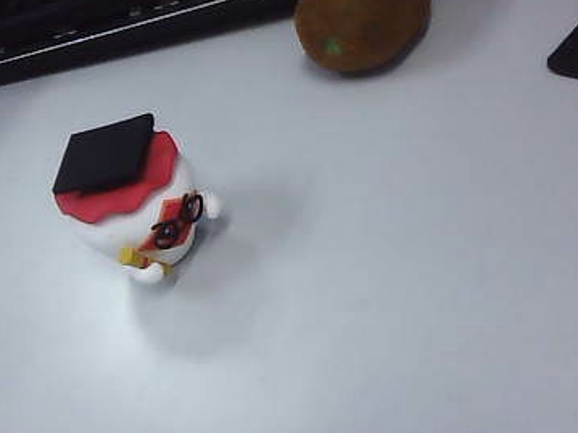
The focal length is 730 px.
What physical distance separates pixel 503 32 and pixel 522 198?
0.107 metres

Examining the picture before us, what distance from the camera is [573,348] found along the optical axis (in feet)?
0.745

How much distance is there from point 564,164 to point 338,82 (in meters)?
0.119

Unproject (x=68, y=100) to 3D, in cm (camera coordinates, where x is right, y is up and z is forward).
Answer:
(-13.2, 6.9, 42.8)

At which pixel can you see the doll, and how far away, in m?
[132,193], 0.265 m

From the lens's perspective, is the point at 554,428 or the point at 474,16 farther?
the point at 474,16

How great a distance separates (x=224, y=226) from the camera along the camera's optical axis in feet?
1.017

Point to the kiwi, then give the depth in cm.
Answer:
[363,2], 33.0 cm

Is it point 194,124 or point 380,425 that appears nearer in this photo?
point 380,425

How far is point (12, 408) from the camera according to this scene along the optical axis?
0.273 m

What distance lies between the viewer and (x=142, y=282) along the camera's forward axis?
0.984 ft

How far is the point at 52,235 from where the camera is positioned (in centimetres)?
34.0

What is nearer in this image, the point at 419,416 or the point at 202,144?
the point at 419,416

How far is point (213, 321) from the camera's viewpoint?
0.901 ft

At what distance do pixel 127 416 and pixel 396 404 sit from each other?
0.094 metres

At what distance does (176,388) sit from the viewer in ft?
0.846

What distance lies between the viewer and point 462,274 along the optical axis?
0.844ft

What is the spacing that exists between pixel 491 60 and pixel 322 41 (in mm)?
76

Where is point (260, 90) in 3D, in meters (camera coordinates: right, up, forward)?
(-0.015, 0.064, 0.374)
